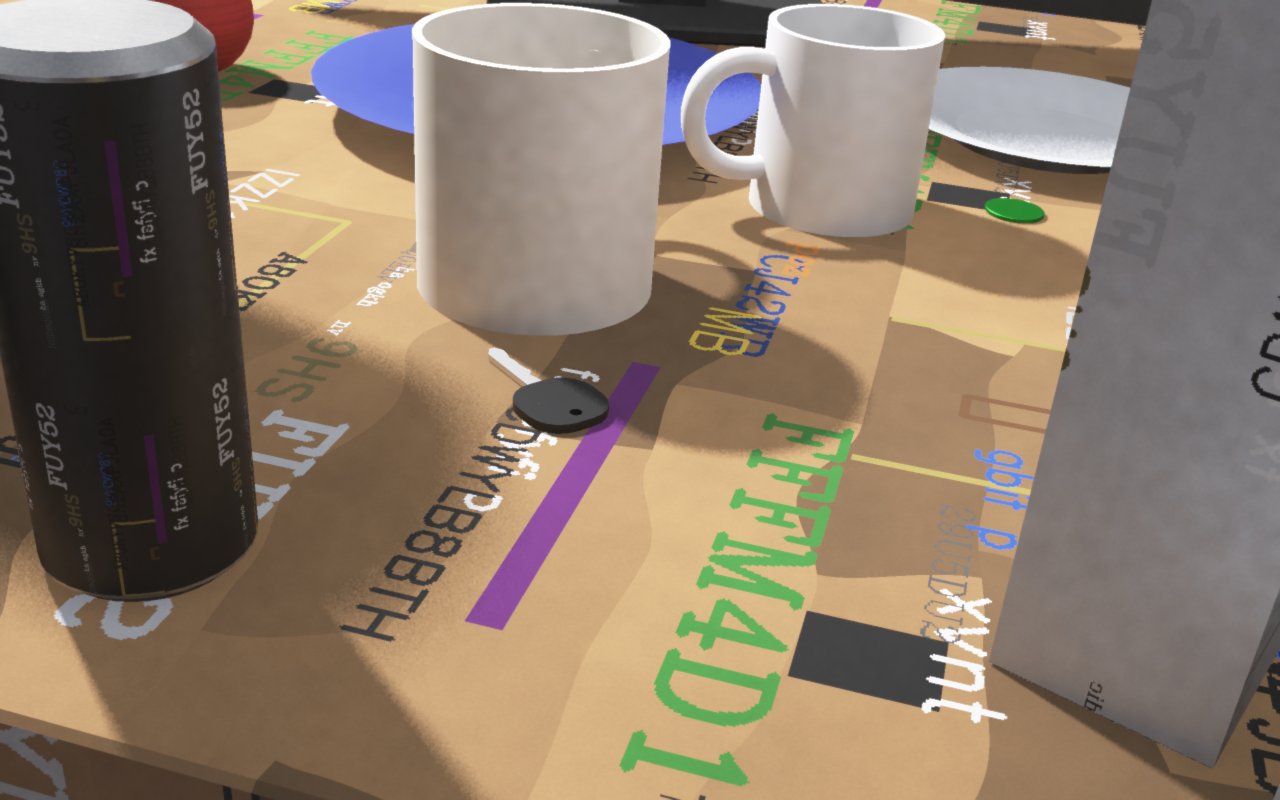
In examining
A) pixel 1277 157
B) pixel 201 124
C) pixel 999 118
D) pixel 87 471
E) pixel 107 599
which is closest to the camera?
pixel 1277 157

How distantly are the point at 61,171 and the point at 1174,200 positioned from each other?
0.219 metres

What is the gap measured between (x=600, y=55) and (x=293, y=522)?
223 mm

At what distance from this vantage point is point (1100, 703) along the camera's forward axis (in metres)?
0.313

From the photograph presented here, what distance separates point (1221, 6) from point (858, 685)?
0.166 metres

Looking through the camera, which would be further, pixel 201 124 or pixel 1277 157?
pixel 201 124

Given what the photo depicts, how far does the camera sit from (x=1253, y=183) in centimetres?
25.1

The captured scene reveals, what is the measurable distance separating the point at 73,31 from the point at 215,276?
5.8 cm

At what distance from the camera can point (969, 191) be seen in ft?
2.036

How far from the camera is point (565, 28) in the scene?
49.6 cm

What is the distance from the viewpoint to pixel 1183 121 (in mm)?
255

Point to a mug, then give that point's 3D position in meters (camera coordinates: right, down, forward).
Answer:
[537,165], at (-0.033, -0.075, 0.435)

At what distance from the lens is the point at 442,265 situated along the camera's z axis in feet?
1.528

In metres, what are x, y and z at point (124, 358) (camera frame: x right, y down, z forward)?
(-0.111, -0.009, 0.292)

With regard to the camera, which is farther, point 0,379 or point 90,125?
point 0,379

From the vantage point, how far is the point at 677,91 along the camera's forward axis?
0.699m

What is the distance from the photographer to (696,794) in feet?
0.936

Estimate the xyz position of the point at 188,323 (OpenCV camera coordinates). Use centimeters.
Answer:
(-9.9, -1.7, 29.8)

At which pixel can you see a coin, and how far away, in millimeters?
[1014, 210], 597 millimeters
